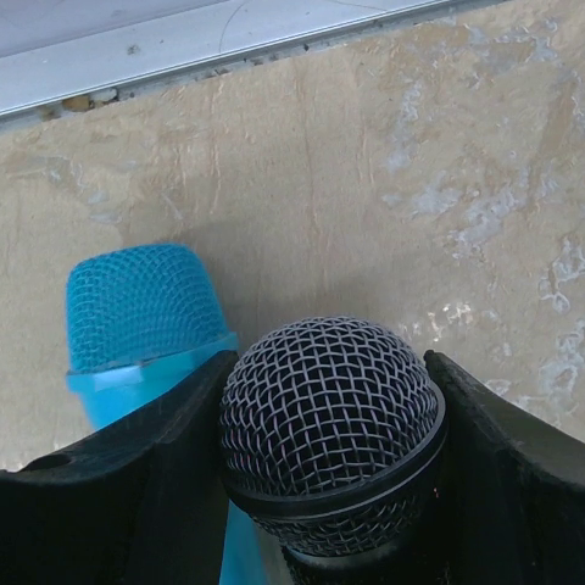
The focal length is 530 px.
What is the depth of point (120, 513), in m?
0.065
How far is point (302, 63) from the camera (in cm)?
18.7
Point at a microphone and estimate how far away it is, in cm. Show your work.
Position in the image: (334, 429)
Edges: (223, 451), (441, 449)
Apparent size = √((441 - 223)² + (451 - 449)²) = 218 px
True size ≈ 4.3 cm
Depth = focal length · true size / apparent size = 530 · 4.3 / 218 = 10.5 cm
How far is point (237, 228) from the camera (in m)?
0.186
